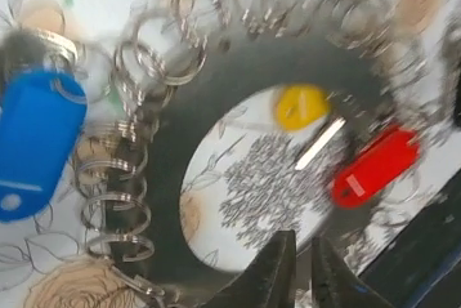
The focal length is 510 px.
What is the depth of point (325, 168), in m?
0.234
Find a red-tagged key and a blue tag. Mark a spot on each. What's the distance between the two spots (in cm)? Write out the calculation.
Red-tagged key: pixel (392, 152), depth ≈ 23.7 cm
Blue tag: pixel (37, 130), depth ≈ 14.8 cm
Offset across the image ≈ 11.9 cm
Depth offset = 23.7 - 14.8 = 8.9 cm
Straight-line distance = √(offset across the image² + depth offset²) = √(11.9² + 8.9²) = 14.9 cm
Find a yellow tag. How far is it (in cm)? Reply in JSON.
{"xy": [304, 102], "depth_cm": 20.9}
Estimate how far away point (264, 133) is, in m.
0.205
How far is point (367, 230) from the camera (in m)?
0.273
